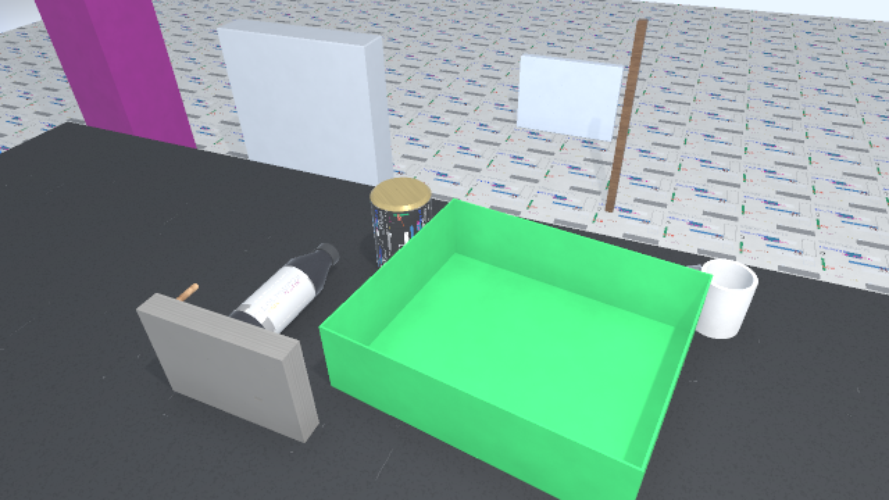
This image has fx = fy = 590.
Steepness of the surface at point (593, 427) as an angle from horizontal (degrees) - 0 deg
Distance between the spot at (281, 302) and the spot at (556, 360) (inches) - 12.1 in
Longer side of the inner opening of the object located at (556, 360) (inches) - 12.0 in
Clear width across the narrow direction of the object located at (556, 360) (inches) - 10.1 in
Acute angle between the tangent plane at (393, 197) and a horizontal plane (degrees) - 0 deg
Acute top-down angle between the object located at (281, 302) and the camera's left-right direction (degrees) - 64 deg
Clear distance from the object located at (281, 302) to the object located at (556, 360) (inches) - 3.3 in
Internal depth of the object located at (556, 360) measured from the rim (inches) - 3.3 in
